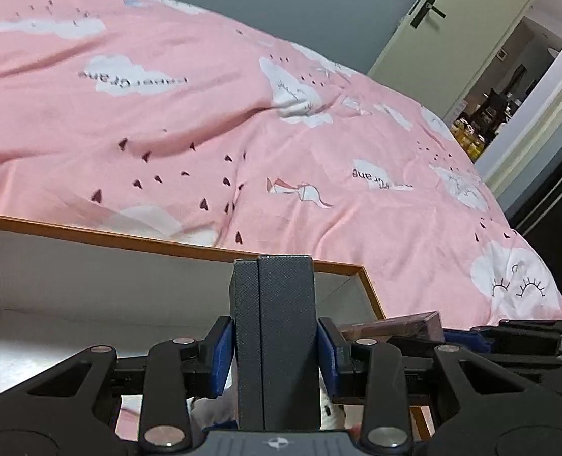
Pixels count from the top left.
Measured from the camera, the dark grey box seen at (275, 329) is 13 cm away.
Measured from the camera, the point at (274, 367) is 13 cm away.
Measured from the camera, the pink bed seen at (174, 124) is 47 cm away.
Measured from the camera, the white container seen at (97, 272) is 23 cm away.
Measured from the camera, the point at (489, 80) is 402 cm away.
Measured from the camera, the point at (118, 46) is 54 cm away.
